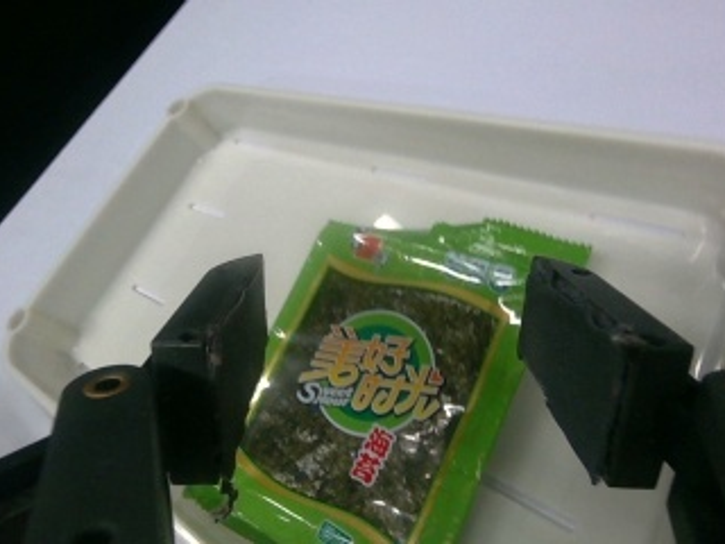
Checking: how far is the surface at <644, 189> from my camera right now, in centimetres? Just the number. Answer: 19.9
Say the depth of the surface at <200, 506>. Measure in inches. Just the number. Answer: 7.7
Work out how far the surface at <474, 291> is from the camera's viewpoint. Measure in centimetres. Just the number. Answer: 19.3
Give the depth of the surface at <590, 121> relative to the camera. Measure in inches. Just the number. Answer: 9.5
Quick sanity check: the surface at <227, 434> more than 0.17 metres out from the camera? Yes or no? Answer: No.
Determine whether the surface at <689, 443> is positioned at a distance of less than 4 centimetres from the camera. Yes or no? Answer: No.
